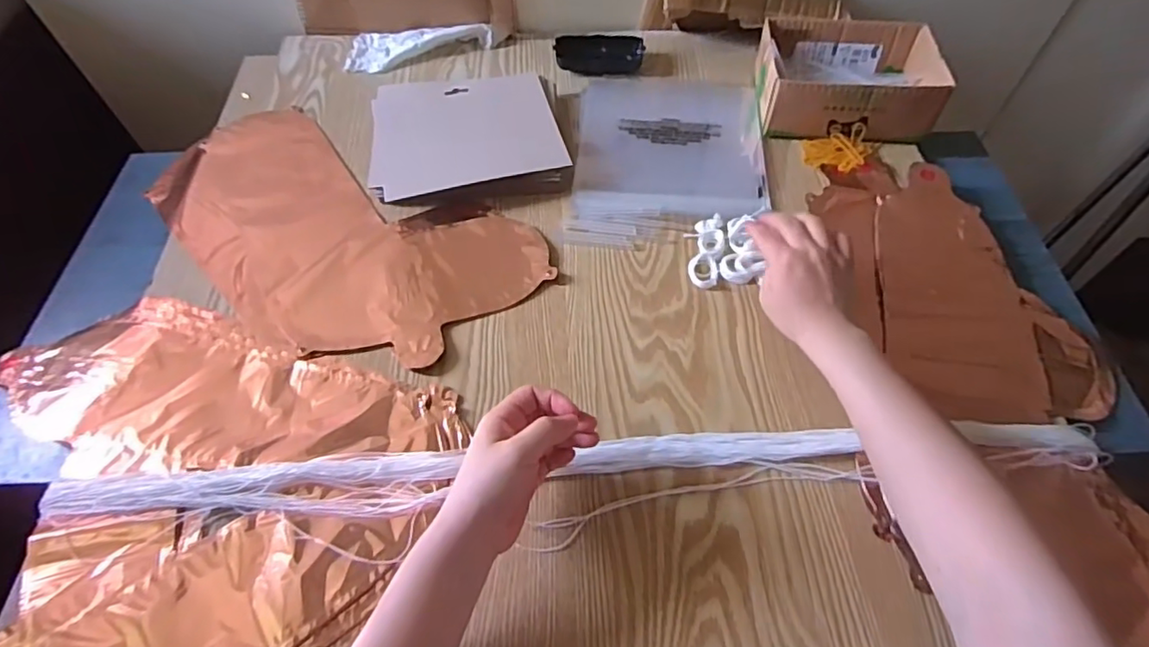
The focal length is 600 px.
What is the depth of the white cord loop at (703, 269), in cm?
56.7
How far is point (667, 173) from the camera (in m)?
0.668
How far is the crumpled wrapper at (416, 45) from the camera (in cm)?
75.3
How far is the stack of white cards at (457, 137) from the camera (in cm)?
64.1
